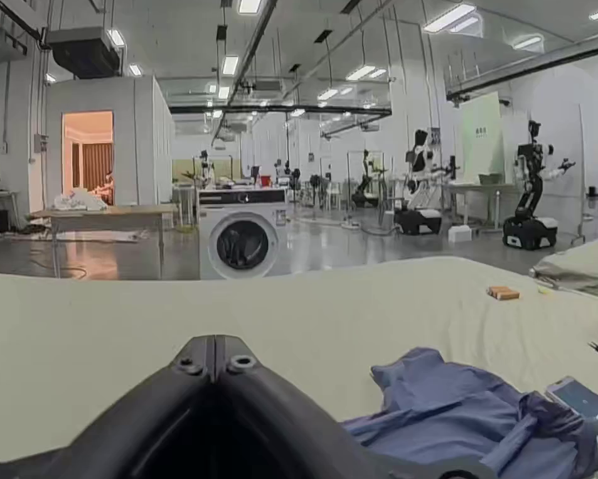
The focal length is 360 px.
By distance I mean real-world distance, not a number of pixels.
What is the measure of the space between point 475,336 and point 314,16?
9942 millimetres

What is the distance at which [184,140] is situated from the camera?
26.192 feet

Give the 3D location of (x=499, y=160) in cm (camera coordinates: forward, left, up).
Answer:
(499.7, -317.0, 107.6)

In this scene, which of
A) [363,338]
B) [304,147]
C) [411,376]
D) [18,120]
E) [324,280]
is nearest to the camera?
[411,376]

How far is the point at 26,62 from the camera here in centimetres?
476.3

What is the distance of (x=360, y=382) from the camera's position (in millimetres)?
622

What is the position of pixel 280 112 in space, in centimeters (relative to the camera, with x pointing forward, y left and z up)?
(861.7, 38.8, 320.3)

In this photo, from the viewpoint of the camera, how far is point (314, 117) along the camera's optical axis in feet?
29.35

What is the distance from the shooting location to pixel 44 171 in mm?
5772

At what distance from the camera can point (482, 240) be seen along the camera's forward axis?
15.360ft

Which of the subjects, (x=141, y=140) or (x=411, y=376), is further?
(x=141, y=140)

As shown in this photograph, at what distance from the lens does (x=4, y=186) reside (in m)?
4.99

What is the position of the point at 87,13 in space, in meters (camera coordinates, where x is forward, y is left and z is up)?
(6.157, 4.822, 5.348)

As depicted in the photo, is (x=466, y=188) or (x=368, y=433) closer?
(x=368, y=433)

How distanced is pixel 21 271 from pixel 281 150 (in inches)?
270.64

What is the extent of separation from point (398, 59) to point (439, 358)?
7987 millimetres

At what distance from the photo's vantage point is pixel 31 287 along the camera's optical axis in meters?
0.94

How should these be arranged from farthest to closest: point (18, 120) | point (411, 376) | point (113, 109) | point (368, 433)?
point (113, 109) > point (18, 120) > point (411, 376) > point (368, 433)

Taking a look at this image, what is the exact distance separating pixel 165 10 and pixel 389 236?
7.49 meters

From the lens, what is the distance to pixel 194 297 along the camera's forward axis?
1.04 metres

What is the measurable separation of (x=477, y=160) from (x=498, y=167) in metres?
0.53

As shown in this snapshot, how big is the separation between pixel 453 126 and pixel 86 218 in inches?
304.52
